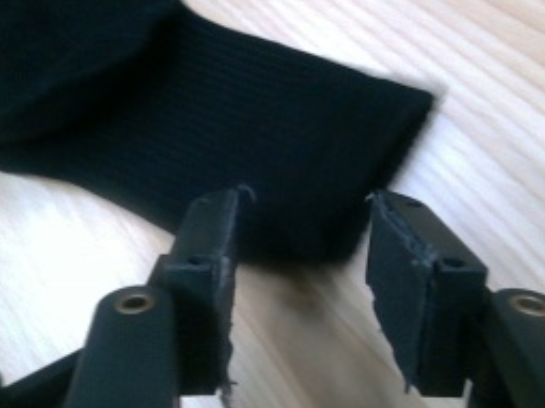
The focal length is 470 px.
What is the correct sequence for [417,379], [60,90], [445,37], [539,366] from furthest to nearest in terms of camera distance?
1. [445,37]
2. [60,90]
3. [417,379]
4. [539,366]

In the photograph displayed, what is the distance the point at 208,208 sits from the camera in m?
0.092

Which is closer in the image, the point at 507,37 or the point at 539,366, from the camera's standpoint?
the point at 539,366

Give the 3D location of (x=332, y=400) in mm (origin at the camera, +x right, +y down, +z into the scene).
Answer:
(15, 49, 115)

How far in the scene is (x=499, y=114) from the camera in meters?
0.143

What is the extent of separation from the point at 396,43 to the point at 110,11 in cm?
10.0

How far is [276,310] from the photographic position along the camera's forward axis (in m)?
0.125

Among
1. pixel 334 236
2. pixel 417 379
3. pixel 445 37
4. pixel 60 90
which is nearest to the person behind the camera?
pixel 417 379

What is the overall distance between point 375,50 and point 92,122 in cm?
9.7

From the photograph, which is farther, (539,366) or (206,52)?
(206,52)

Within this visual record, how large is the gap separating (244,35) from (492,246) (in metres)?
0.105

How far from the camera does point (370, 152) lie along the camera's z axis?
11.9cm

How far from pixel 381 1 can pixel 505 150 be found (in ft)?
0.227

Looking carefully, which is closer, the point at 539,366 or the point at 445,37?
the point at 539,366

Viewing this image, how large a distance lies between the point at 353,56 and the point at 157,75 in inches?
2.63

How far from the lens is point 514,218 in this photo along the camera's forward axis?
0.129 m

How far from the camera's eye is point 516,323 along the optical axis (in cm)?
6.4

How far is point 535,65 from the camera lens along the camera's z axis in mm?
149

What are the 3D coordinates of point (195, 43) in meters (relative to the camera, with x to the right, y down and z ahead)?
(-0.027, -0.056, 0.163)

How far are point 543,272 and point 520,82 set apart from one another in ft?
0.200

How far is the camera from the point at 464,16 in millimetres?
159

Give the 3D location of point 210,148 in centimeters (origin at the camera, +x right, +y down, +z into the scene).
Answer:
(-1.8, -1.6, 13.5)

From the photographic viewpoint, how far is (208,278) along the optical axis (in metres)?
0.072
